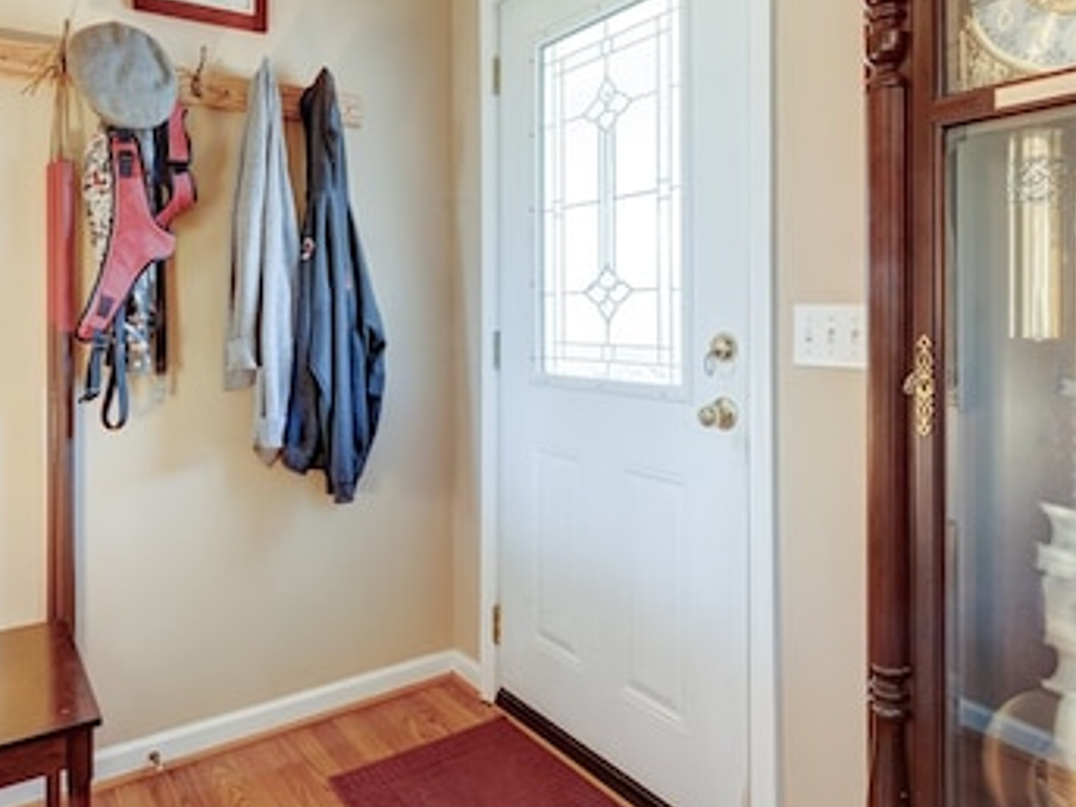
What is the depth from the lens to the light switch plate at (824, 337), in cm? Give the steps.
Opposite edges: (791, 337), (866, 336)
True span parallel to the image plane ≈ 13.7 cm
Span in pixels = sqrt((866 - 791)^2 + (337 - 336)^2) = 75 px
Focal length ≈ 850 px
Distance from the camera = focal length * true span / span in pixels = 850 * 13.7 / 75 = 155.3 cm
